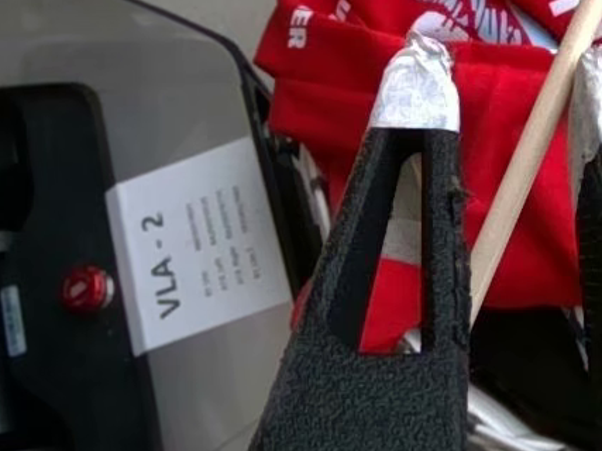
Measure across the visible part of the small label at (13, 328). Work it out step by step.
Physical size ≈ 4.2 cm
Edges: (7, 286), (17, 355)
Apparent size = √((17 − 7)² + (355 − 286)²) = 70 px
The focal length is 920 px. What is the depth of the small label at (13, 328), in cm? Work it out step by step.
Distance from the camera = focal length × physical size / apparent size = 920 × 4.2 / 70 = 55.2 cm
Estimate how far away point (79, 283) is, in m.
0.533
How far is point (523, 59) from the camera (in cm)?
37.0
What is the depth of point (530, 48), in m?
0.373
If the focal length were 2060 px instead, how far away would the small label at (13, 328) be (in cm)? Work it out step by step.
Distance from the camera = focal length × physical size / apparent size = 2060 × 4.2 / 70 = 123.6 cm
